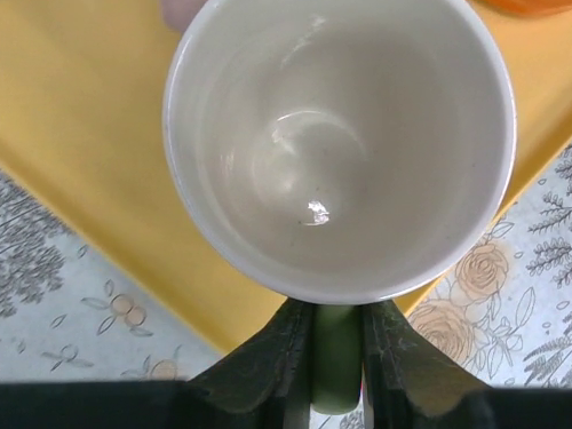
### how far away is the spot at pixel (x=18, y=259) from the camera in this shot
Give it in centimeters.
Around 22.4 centimeters.

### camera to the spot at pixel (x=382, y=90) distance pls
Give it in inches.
Around 5.5 inches.

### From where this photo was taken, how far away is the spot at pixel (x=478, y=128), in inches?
Around 4.7 inches.

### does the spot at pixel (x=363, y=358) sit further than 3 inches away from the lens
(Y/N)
Y.

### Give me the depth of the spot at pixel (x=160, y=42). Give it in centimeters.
Around 21.6 centimeters.

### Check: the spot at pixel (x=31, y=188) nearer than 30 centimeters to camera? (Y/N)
Y.

